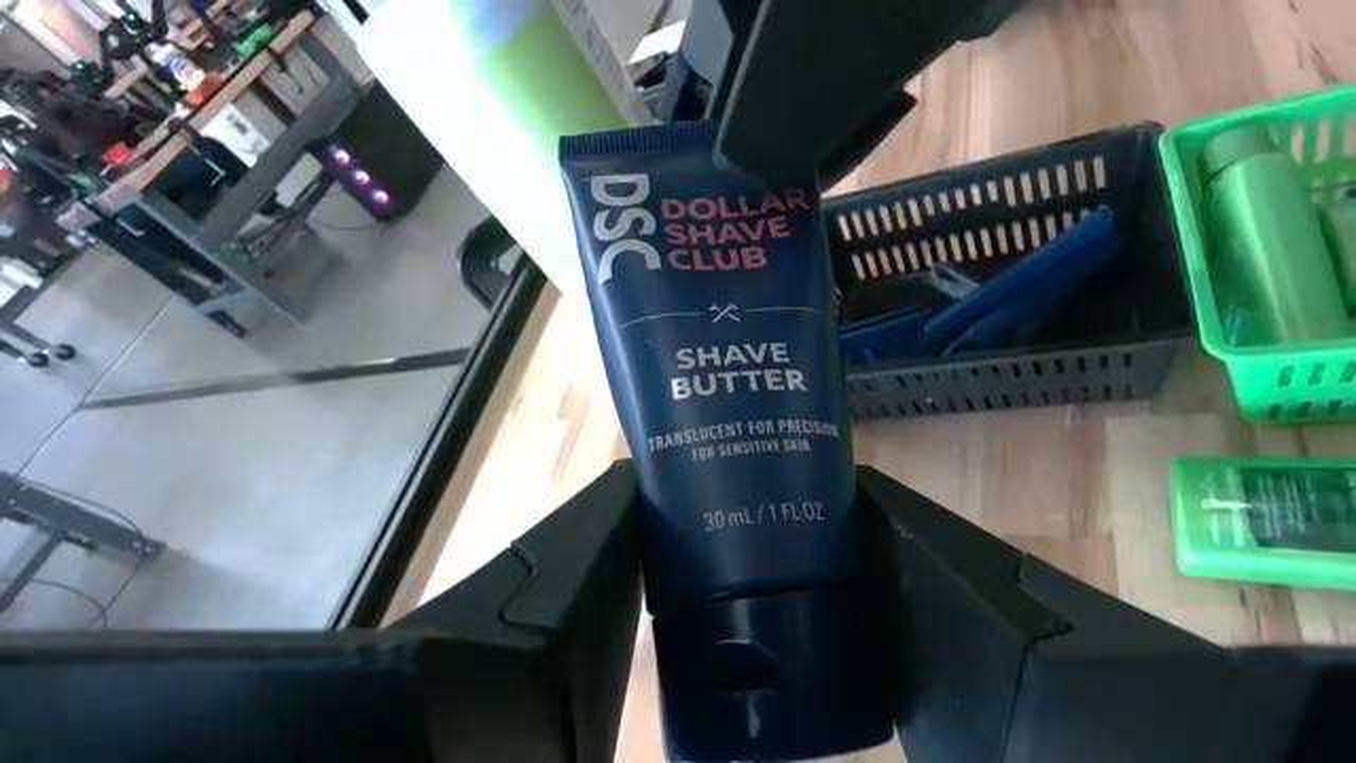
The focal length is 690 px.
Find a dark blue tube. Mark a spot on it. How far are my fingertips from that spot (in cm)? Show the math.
Where the fingertips would meet: at (746, 507), depth ≈ 11.0 cm
Dark blue tube: at (704, 253), depth ≈ 9.5 cm
Ahead = object depth - fingertip depth = 9.5 - 11.0 = -1.5 cm
Right of the fingertips ≈ -0.7 cm
Down from the fingertips ≈ -3.8 cm
Distance = sqrt(ahead^2 + right^2 + down^2) = sqrt((-1.5)^2 + (-0.7)^2 + (-3.8)^2) = 4.1 cm
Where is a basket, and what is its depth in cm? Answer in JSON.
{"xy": [971, 215], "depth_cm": 32.1}
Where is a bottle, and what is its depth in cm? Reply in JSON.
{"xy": [1263, 213], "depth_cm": 22.4}
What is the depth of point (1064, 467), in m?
0.26
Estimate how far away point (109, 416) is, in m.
3.60
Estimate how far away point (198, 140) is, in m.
2.91
